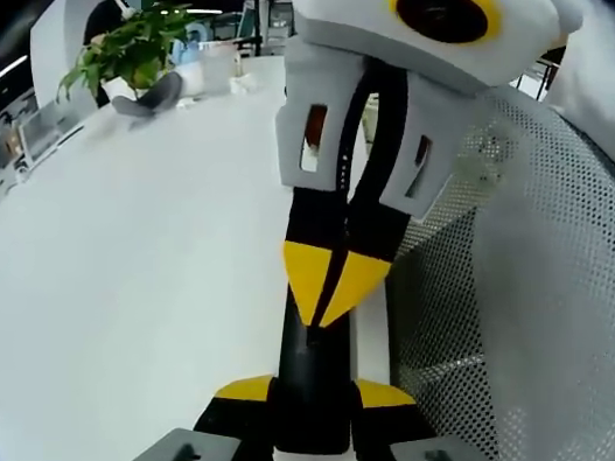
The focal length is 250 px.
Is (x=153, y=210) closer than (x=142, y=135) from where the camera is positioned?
Yes

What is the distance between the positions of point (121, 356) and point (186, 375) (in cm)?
5.5

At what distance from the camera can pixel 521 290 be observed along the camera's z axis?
0.114 metres

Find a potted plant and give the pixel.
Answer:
(130, 49)

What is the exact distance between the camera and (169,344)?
129mm

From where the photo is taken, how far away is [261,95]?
488mm

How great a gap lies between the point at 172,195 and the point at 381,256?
8.77 inches

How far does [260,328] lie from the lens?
0.142 metres

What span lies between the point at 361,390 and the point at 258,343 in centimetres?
7.4

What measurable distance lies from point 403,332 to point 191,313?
151 mm

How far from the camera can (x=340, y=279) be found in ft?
0.365

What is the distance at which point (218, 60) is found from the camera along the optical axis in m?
0.439

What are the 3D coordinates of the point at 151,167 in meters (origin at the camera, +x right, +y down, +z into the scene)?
(-0.211, -0.091, 0.278)

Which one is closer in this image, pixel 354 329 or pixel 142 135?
pixel 354 329

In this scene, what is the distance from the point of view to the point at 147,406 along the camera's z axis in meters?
0.097

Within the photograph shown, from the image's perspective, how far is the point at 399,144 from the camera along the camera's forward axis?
9.3 centimetres

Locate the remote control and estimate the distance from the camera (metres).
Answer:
[311, 413], 0.104 metres

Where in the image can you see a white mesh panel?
(526,306)

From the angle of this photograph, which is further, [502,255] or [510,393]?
[502,255]

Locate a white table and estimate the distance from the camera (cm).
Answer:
[118,283], 15.8 cm

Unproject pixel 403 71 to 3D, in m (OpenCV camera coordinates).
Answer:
(0.039, -0.069, 0.084)
